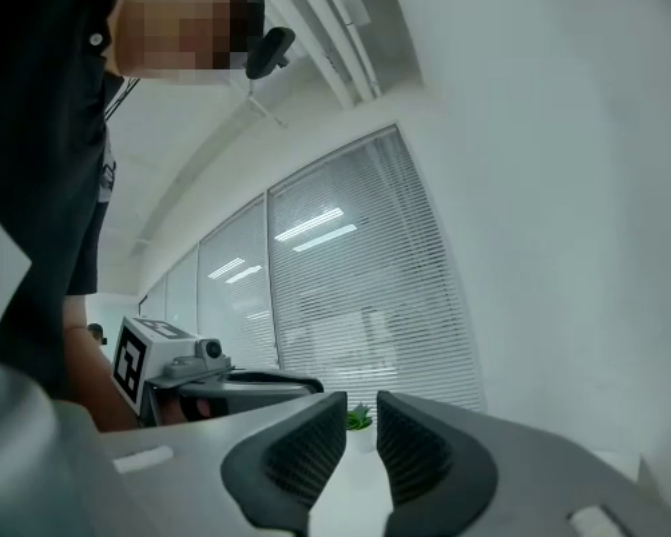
The spot at pixel (285, 297) closer than the spot at pixel (218, 189)?
A. No
B. Yes
Answer: B
How much farther from the camera is the spot at pixel (309, 285) than the spot at pixel (452, 253)?
A. 84 centimeters
B. 40 centimeters
C. 122 centimeters
D. 58 centimeters
Answer: B
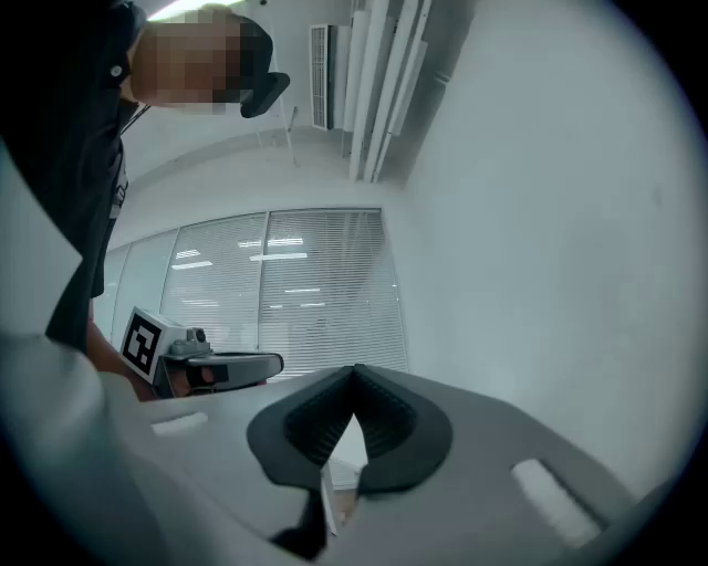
How much farther from the camera is the spot at pixel (282, 184) than the spot at pixel (268, 315)?
A. 45 centimeters
B. 26 centimeters
Answer: A
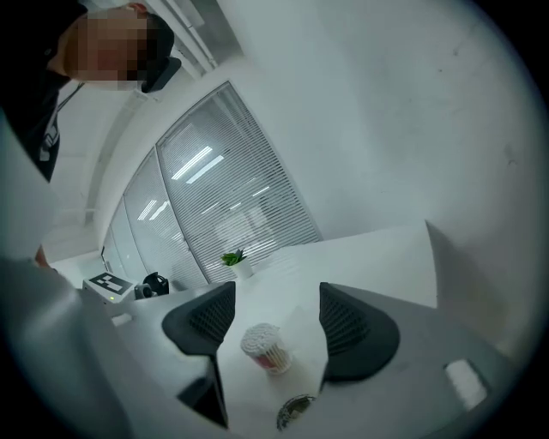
How much farther from the camera is the spot at pixel (281, 209) than the spot at pixel (389, 180)?
A. 224 centimeters
B. 61 centimeters
C. 117 centimeters
D. 32 centimeters
Answer: B
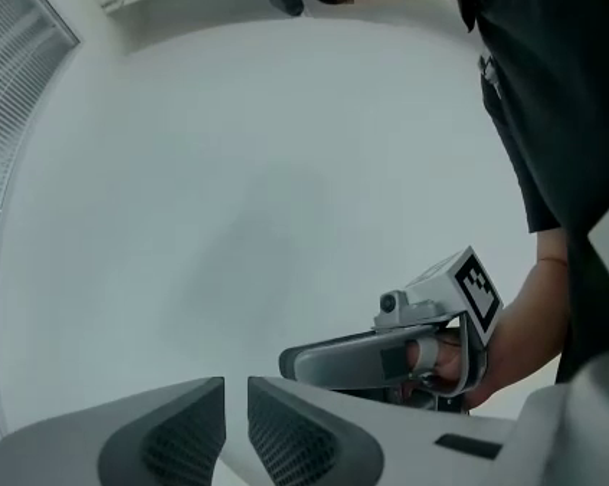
How much farther from the camera is the spot at pixel (330, 94) than the spot at pixel (177, 334)?
A. 32 centimeters
B. 19 centimeters
C. 53 centimeters
Answer: A
